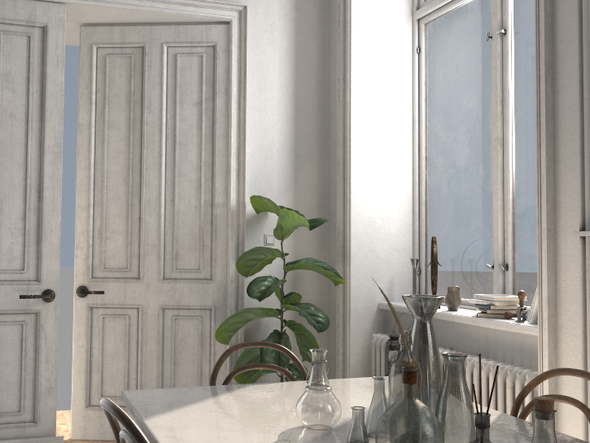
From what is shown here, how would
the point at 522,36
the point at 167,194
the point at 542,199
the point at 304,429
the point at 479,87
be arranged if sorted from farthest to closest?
1. the point at 167,194
2. the point at 479,87
3. the point at 522,36
4. the point at 542,199
5. the point at 304,429

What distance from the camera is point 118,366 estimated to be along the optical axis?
481cm

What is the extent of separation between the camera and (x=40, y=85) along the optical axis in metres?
4.42

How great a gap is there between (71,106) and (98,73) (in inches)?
1581

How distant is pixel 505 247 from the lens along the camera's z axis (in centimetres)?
401

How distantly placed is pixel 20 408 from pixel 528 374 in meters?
2.93

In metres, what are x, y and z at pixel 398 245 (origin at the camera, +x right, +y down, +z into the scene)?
(0.68, 0.16, 4.83)

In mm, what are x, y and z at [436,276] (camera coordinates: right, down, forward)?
(814, 316, 4203)

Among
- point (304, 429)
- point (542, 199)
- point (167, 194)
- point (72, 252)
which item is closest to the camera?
point (304, 429)

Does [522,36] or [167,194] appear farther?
[167,194]

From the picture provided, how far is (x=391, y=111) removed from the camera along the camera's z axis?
484 cm

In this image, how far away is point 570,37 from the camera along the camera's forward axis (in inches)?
114

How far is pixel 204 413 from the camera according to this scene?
2.23 m

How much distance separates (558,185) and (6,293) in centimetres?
316

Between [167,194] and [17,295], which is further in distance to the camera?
[167,194]

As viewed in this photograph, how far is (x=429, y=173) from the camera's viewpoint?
15.7 ft

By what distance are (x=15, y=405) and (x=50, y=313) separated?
0.59 m

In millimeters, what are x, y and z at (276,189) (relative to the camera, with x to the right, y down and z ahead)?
(-129, -220, 4919)

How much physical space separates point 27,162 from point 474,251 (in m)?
2.76

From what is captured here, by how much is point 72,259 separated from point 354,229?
4196 cm

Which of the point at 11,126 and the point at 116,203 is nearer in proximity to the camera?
the point at 11,126

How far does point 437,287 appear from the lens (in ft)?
15.3

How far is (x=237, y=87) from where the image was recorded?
15.9ft
